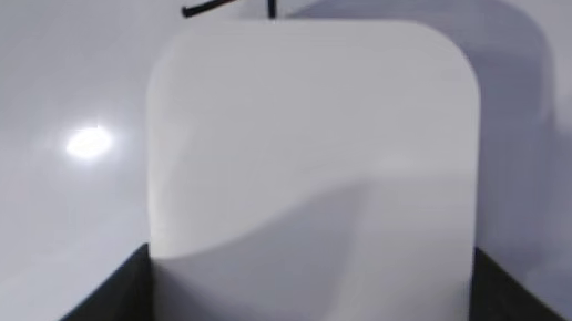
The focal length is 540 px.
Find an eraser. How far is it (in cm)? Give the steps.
Pixel: (310, 196)
Edge pixels: (150, 234), (473, 234)
Span in the image = 473 − 150 = 323 px
Actual span ≈ 6.1 cm
Depth = focal length × actual span ÷ span in the image = 540 × 6.1 ÷ 323 = 10.2 cm
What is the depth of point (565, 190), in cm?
12.6
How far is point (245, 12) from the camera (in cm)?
13.5
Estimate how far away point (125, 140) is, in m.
0.15
